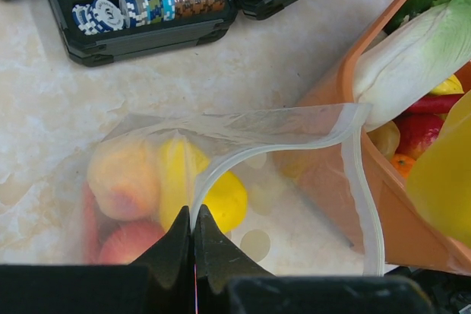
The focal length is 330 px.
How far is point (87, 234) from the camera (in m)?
0.338
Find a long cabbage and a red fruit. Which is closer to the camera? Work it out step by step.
Long cabbage: at (403, 67), depth ≈ 29.4 cm
Red fruit: at (418, 127), depth ≈ 41.7 cm
Depths: 29.4 < 41.7
Closer: long cabbage
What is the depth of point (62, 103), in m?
0.372
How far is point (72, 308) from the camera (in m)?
0.036
